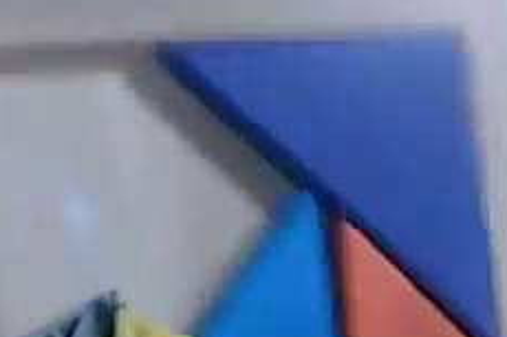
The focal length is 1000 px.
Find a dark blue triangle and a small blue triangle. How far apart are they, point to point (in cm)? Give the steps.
Dark blue triangle: pixel (362, 120), depth ≈ 13.5 cm
Small blue triangle: pixel (270, 322), depth ≈ 13.0 cm
Difference across the image ≈ 3.0 cm
Depth difference = 13.5 - 13.0 = 0.5 cm
Total distance = √(difference across the image² + depth difference²) = √(3.0² + 0.5²) = 3.0 cm
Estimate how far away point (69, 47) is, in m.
0.131
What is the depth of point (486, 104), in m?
0.140
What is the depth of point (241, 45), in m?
0.133
